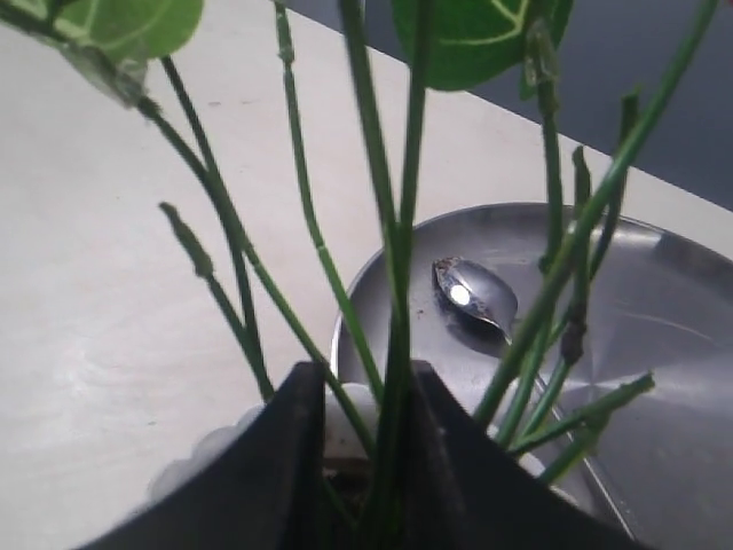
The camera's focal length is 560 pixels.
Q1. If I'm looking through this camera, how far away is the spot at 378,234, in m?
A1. 0.357 m

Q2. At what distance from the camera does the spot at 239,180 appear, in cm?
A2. 39.1 cm

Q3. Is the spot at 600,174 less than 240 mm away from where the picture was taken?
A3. nope

